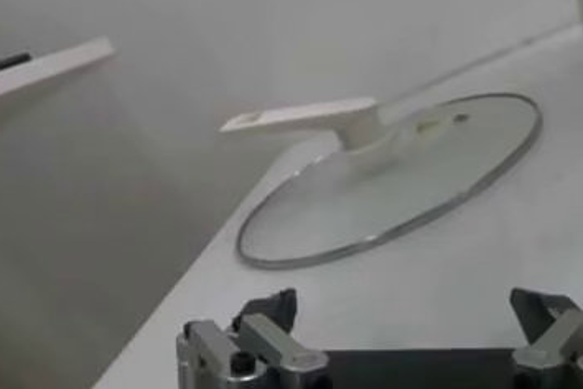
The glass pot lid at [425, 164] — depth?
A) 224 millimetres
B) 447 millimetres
B
